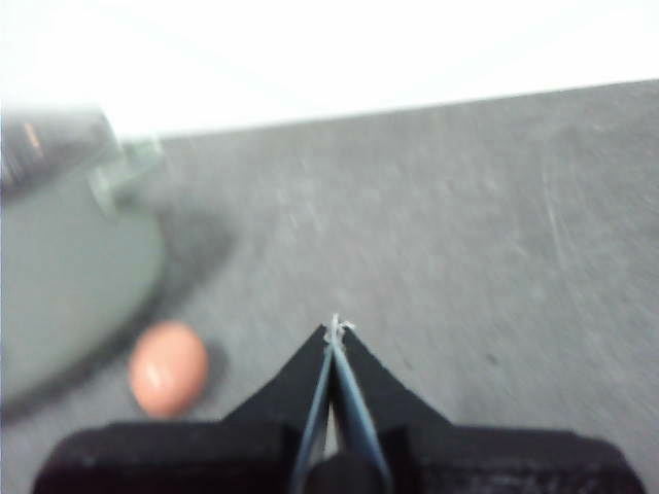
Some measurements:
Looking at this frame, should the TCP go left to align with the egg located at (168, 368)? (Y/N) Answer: Y.
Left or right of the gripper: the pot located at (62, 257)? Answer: Confirmed: left.
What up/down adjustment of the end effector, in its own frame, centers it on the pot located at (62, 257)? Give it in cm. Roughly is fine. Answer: Go 4 centimeters down.
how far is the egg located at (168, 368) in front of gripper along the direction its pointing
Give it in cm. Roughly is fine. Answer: About 12 centimeters.
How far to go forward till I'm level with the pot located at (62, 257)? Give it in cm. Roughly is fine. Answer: About 15 centimeters along the axis.
